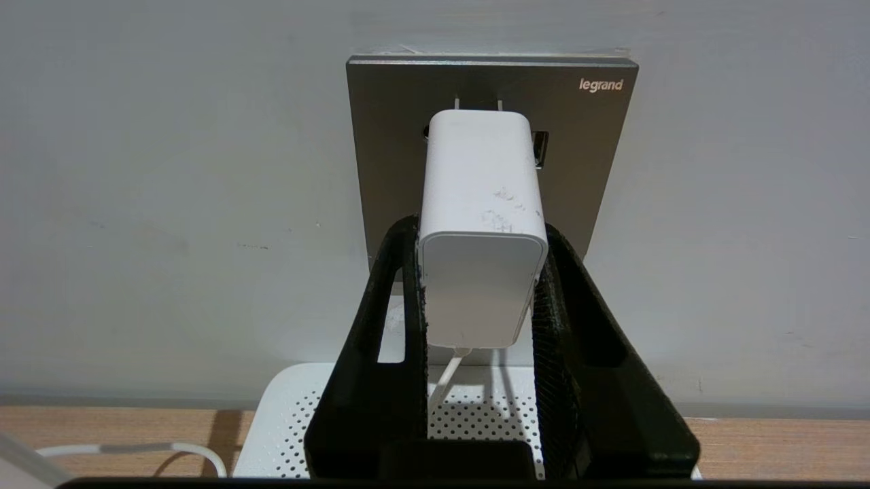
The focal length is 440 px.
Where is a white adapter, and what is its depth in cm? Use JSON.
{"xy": [481, 252], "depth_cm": 10.4}
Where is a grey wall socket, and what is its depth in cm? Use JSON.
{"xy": [569, 92], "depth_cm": 13.1}
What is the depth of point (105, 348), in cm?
22.7
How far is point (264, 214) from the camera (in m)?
0.171
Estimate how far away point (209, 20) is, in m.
0.129
